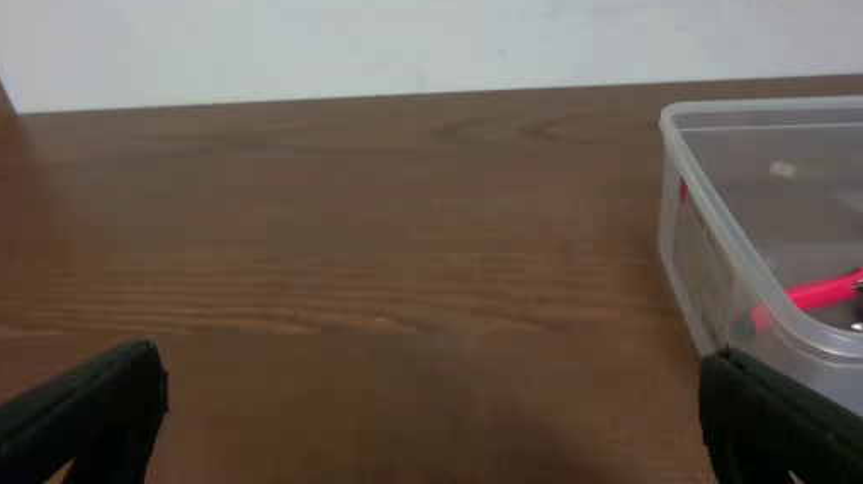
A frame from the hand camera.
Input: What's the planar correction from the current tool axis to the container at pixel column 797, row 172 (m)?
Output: 0.222 metres right, 0.071 metres down
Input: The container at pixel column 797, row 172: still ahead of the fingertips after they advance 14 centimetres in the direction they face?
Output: yep
